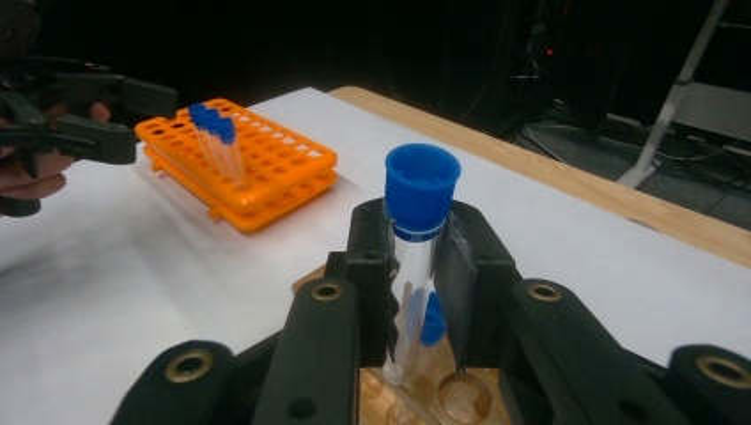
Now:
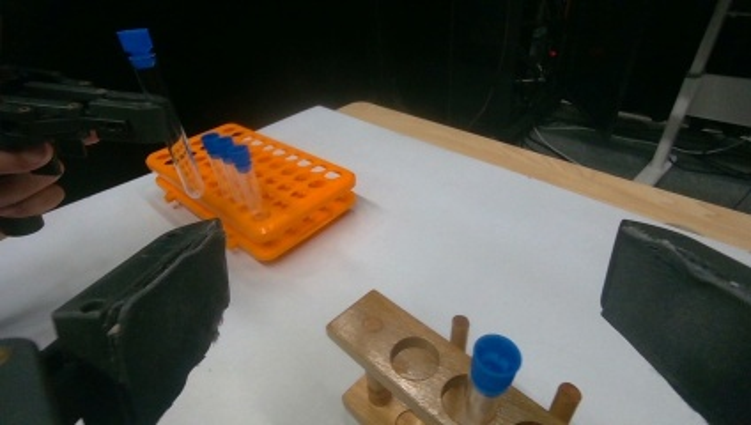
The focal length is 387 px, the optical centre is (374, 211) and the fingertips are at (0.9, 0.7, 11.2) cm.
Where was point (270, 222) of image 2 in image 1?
[250, 194]
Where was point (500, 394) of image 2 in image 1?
[433, 344]
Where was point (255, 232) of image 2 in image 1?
[236, 203]
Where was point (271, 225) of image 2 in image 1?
[252, 197]
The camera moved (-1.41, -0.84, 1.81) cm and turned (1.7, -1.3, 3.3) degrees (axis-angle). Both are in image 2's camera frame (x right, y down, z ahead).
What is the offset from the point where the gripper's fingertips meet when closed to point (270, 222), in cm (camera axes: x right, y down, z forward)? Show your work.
In image 1: (250, 194)
Lens distortion: small, but the parallax is too slight for a reliable depth
Depth by eye ≈ 33.6 cm
Right of the camera = (x - centre x) * depth / focal length = (270 - 374) * 33.6 / 387 = -9.0 cm
Down from the camera = (y - centre y) * depth / focal length = (222 - 211) * 33.6 / 387 = 1.0 cm
Offset = (right, down, depth) - fingertips = (-9.0, 1.0, 33.6) - (0.9, 0.7, 11.2) = (-9.9, 0.3, 22.4) cm
Between the fingers? no
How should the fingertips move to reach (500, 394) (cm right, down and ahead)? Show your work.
In image 1: (433, 344)
Lens distortion: small
Without the rotation = (433, 344) rotated by (-1.7, 1.3, -3.3) degrees = (451, 354)
Parallax in x = 451 - 500 = -49 px
Pixels from centre = 451 - 374 = 77 px
Depth = (focal length * move right - pixels from centre * move ahead) / parallax = (387 * (-1.41) - 77 * 1.81) / (-49) = (-545.67 - 139.37) / (-49) = -685.04 / (-49) = 14.0 cm
Right of the camera = (x - centre x) * depth / focal length = (500 - 374) * 14.0 / 387 = 4.6 cm
Down from the camera = (y - centre y) * depth / focal length = (394 - 211) * 14.0 / 387 = 6.6 cm
Offset = (right, down, depth) - fingertips = (4.6, 6.6, 14.0) - (0.9, 0.7, 11.2) = (3.7, 5.9, 2.8) cm
Between the fingers? no
